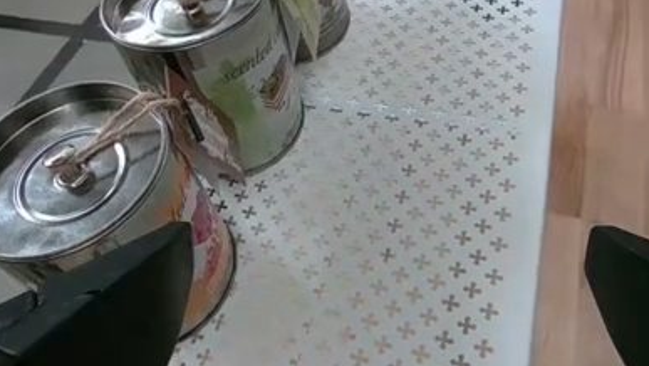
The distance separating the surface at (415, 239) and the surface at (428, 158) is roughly 47 mm.
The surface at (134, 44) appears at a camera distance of 221 mm.
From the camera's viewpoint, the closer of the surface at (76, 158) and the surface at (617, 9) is the surface at (76, 158).
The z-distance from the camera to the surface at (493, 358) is 218 mm.
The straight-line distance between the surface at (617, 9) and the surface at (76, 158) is 539 mm.
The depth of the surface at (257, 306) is 247 mm.
